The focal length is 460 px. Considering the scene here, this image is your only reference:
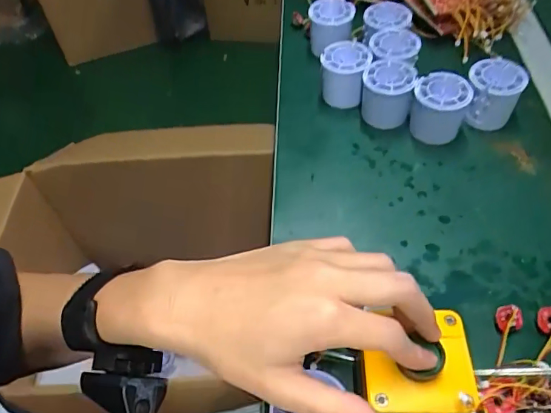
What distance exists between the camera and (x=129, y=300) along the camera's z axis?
0.926 ft

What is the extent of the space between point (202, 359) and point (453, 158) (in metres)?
0.343

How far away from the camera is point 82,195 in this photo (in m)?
1.081

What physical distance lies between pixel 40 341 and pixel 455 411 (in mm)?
278

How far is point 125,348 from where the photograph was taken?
30.4cm

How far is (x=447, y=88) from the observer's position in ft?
1.568

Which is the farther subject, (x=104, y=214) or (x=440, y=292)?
(x=104, y=214)

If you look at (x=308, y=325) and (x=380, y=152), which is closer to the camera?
(x=308, y=325)

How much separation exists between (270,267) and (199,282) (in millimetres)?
42

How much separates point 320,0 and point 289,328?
0.480 m

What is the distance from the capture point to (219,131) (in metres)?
1.035

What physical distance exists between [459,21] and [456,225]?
0.288 m

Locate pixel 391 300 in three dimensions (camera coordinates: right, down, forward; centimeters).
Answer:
(6.5, 5.3, 25.8)

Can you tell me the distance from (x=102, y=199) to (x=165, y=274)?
2.845ft

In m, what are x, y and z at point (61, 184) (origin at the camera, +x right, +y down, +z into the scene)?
(-0.496, -0.051, 1.070)

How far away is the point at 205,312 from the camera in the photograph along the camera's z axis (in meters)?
0.255

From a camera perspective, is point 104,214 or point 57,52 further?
point 57,52

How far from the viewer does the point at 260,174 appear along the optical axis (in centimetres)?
93.2

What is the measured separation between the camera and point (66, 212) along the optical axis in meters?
1.125

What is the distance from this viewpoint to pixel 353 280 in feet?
0.848

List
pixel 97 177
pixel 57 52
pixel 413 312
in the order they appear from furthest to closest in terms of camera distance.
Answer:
pixel 57 52, pixel 97 177, pixel 413 312

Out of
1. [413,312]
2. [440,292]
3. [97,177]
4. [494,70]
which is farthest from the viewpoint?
[97,177]

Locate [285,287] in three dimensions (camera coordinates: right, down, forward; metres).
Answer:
(0.005, 0.044, 0.254)
